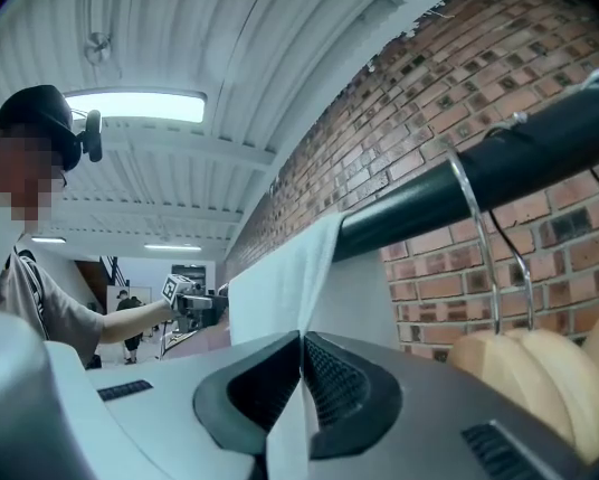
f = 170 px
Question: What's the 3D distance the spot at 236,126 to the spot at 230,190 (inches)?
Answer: 41.4 in.

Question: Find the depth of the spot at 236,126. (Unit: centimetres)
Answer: 134.4 cm.

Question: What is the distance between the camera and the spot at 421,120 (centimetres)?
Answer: 39.2 cm.

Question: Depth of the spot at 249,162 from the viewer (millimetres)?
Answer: 1569 mm.

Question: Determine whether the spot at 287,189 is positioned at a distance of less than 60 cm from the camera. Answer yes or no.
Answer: No.

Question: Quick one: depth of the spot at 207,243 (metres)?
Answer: 3.787 m.

